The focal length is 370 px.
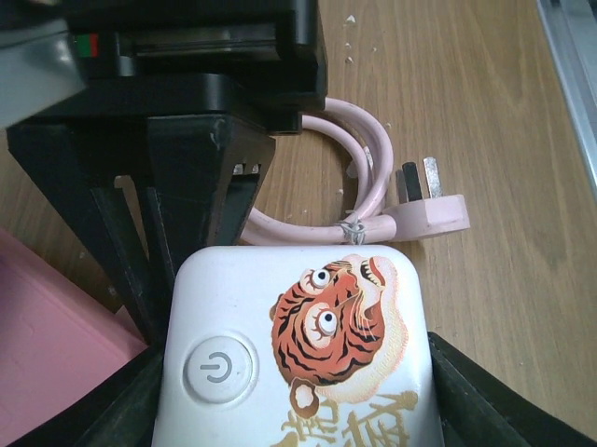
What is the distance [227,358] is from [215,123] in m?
0.05

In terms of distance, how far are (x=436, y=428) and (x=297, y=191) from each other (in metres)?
0.14

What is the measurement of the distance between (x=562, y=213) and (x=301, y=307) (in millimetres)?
195

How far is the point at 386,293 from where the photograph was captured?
7.8cm

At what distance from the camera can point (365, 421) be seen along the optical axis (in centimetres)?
6.9

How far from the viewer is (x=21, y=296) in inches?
4.57

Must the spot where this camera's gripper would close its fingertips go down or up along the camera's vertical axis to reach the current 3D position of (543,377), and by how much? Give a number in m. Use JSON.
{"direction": "down", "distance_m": 0.036}

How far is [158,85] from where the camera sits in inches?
3.31

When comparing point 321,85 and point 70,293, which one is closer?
point 321,85

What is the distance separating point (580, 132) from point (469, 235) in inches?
4.32

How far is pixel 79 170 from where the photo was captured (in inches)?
3.66

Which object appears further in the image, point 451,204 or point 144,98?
point 451,204

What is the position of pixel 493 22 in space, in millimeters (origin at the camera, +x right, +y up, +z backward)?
(141, 146, -259)

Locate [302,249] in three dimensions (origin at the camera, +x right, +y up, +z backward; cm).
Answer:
(0.1, -0.5, -8.4)

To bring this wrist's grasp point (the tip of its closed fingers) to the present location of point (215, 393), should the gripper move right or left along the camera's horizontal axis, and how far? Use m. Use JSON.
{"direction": "left", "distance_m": 0.016}

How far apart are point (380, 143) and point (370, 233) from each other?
5.7cm

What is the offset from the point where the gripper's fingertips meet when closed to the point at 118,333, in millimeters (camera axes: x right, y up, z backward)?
(-57, 0, -20)

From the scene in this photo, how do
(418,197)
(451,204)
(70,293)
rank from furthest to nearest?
(418,197), (451,204), (70,293)

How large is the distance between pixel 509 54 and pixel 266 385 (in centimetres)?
27.6

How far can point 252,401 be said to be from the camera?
7.0 centimetres

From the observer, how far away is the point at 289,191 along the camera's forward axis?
0.651 feet

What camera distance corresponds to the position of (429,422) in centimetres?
7.0

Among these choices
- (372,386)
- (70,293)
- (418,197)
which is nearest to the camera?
(372,386)

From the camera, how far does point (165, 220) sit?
0.319 ft

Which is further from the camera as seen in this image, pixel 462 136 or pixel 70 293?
pixel 462 136

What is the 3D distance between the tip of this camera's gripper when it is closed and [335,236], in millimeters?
80

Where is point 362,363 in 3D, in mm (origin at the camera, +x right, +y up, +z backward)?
(13, -27, -73)
